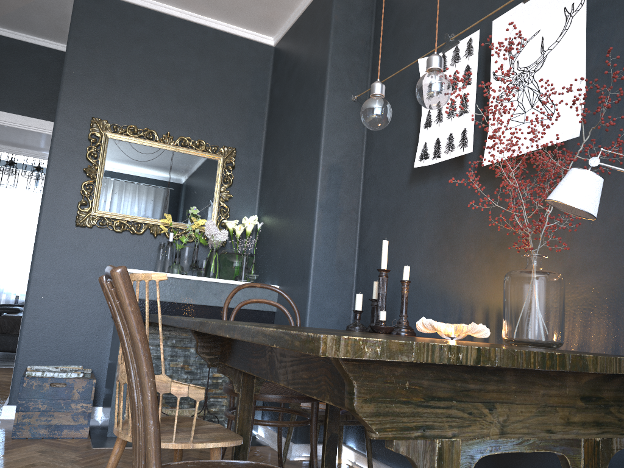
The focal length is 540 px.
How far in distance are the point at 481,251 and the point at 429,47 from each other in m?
1.23

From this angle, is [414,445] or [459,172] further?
[459,172]

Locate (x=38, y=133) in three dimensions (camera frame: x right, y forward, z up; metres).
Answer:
(-2.47, 4.88, 0.98)

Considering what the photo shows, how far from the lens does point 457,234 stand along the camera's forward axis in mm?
2449

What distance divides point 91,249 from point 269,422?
212 cm

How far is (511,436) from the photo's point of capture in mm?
1087

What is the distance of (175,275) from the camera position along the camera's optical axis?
3291 millimetres

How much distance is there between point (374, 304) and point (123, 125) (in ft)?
7.92

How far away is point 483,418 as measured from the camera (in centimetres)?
106

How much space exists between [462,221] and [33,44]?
4182 mm

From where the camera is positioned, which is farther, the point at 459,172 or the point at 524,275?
the point at 459,172

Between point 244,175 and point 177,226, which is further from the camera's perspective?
point 244,175

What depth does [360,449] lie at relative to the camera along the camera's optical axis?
2.94 m

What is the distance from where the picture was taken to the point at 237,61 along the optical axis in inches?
168

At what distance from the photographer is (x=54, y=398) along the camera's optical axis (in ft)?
9.75

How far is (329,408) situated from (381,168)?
4.86 feet

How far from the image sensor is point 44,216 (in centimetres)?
358

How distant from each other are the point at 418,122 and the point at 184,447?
2.03m

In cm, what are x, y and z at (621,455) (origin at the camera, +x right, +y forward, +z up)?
(93, 162, -64)

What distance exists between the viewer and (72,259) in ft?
11.9

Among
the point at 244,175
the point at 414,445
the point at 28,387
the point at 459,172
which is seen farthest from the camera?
the point at 244,175

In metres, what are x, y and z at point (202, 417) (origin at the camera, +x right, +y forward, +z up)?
(-0.73, 3.61, -1.17)

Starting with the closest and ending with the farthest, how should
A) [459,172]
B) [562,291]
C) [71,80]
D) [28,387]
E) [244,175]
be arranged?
[562,291]
[459,172]
[28,387]
[71,80]
[244,175]
